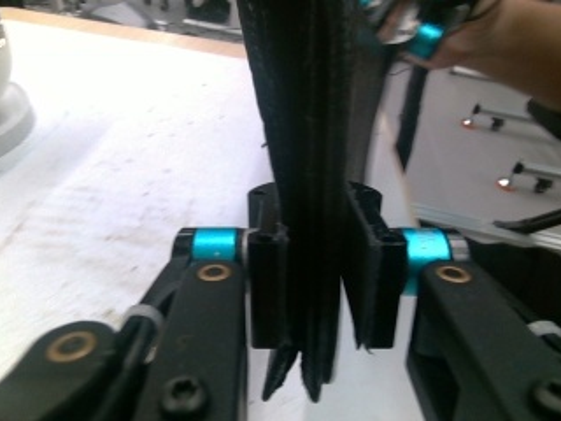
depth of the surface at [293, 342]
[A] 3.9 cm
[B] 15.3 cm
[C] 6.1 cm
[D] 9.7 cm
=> D
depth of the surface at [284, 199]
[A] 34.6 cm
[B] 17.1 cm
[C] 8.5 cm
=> C
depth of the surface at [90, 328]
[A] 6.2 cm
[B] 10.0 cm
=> A
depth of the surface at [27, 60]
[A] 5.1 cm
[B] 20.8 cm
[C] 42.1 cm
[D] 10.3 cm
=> C
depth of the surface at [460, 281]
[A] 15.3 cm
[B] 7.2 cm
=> B
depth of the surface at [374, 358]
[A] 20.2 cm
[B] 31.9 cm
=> A
